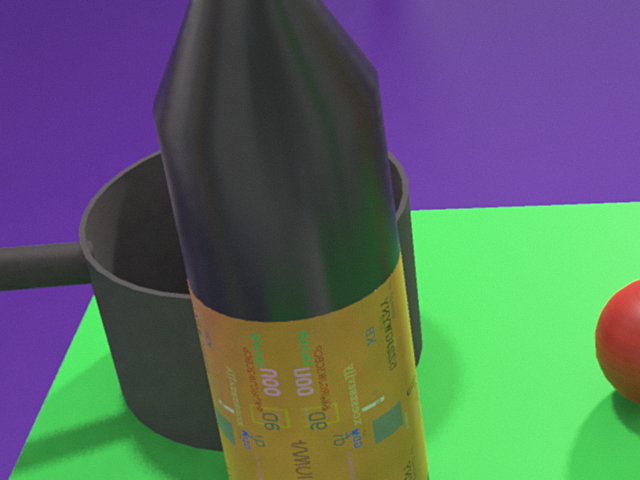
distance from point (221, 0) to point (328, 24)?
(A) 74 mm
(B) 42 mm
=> B
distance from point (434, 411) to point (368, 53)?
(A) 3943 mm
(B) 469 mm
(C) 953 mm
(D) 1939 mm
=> D
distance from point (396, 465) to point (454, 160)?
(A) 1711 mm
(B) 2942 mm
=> A
